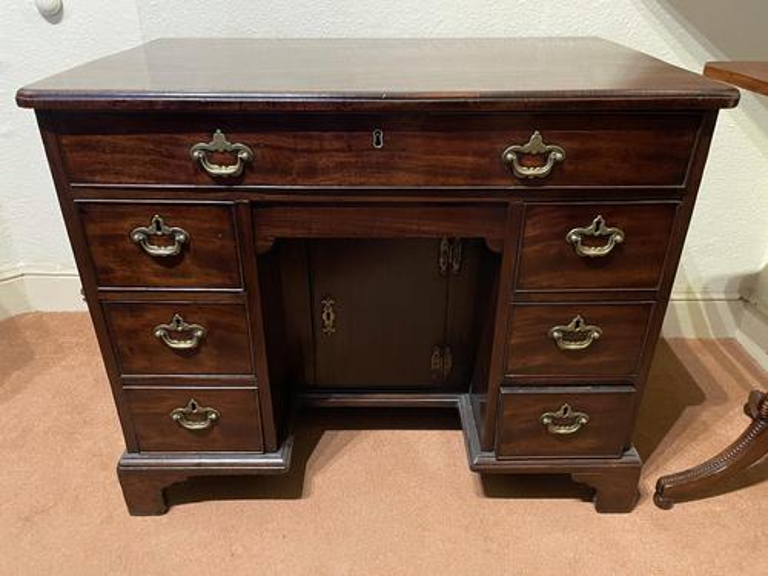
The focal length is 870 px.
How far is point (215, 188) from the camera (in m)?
1.16
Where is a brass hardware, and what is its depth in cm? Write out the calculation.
Location: (221, 148)
Edges: (189, 149), (252, 160)
Size in pixels = sqrt((252 - 189)**2 + (160 - 149)**2) = 64 px
Physical size ~ 8.3 cm
Distance from the camera = focal length * physical size / size in pixels = 870 * 8.3 / 64 = 112.8 cm
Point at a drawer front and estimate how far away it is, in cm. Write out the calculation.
Location: (383, 151)
Edges: (65, 151), (691, 146)
Size in pixels = sqrt((691 - 65)**2 + (151 - 146)**2) = 626 px
Physical size ~ 82.0 cm
Distance from the camera = focal length * physical size / size in pixels = 870 * 82.0 / 626 = 114.0 cm
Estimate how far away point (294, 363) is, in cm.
150.7
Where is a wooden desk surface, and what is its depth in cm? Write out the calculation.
Location: (380, 76)
Edges: (17, 94), (730, 88)
Size in pixels = sqrt((730 - 17)**2 + (94 - 88)**2) = 713 px
Physical size ~ 96.8 cm
Distance from the camera = focal length * physical size / size in pixels = 870 * 96.8 / 713 = 118.1 cm
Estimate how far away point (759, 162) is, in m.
1.73
